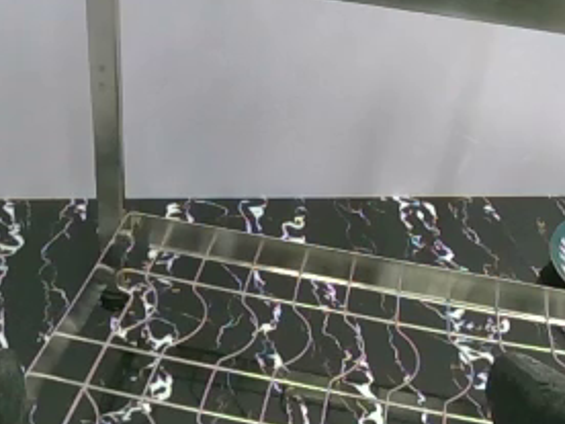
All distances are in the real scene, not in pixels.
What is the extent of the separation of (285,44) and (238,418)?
1.125 feet

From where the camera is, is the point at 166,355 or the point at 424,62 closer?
the point at 166,355

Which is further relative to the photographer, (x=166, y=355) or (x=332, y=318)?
(x=332, y=318)

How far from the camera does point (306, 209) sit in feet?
2.610

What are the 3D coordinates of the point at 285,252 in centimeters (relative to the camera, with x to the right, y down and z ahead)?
(0.3, 3.7, 69.8)

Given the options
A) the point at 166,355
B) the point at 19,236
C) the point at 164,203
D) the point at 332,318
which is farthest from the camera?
the point at 164,203

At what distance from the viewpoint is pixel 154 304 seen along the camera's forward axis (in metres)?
0.649

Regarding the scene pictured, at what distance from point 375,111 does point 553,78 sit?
0.178 m

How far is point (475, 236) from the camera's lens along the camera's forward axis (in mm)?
781

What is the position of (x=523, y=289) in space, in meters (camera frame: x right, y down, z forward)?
(0.188, 0.062, 0.623)

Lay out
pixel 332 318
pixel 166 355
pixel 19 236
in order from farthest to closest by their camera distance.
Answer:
pixel 19 236, pixel 332 318, pixel 166 355

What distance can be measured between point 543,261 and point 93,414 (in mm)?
445

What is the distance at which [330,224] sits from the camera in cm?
77.7

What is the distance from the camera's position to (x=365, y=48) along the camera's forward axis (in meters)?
0.738

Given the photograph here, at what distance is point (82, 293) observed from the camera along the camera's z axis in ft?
2.134

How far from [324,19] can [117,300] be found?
0.995ft

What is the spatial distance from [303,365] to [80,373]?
166 millimetres

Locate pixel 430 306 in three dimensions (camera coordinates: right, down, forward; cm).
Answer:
(12.7, 8.1, 68.0)

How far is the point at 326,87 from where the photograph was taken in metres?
0.754

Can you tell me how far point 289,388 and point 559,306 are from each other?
217 millimetres

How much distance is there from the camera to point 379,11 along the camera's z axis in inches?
28.40

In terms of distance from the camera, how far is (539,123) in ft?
2.669
